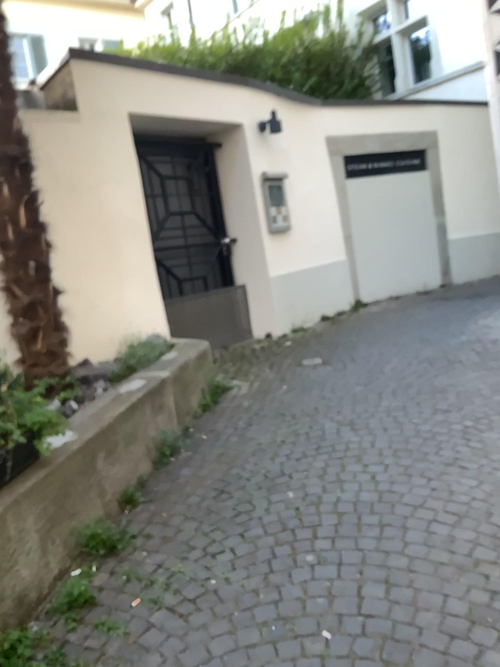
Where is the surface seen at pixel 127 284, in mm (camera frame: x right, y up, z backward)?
(-950, 331, -4418)

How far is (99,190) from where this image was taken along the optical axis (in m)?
4.25

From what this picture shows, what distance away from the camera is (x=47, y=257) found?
126 inches

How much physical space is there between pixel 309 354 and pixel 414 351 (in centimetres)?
88

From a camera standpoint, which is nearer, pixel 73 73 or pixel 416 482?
pixel 416 482

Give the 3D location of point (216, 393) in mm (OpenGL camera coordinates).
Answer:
(-229, -471, -3945)

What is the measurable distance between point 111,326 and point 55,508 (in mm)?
2300

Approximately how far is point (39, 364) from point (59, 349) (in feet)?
0.48

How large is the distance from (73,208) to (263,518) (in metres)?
2.77

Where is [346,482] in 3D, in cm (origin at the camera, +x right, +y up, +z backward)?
(44, -71, -256)

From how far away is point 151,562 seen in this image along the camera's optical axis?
84.4 inches

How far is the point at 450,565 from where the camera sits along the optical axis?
1.91m

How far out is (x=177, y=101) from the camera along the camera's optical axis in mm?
4812

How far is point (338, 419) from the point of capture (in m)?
3.35

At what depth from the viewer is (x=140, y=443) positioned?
293 centimetres

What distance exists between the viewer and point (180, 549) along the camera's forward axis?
7.23 ft

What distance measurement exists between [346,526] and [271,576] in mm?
396

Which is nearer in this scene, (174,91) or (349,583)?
(349,583)

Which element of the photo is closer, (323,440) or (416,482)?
(416,482)

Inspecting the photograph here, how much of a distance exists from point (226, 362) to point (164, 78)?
8.05ft

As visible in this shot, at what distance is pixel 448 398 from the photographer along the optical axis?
3.44m

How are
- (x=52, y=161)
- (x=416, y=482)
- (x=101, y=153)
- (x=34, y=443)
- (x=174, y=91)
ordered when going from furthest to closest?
(x=174, y=91)
(x=101, y=153)
(x=52, y=161)
(x=416, y=482)
(x=34, y=443)

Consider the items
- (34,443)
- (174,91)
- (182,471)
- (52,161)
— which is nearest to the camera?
(34,443)
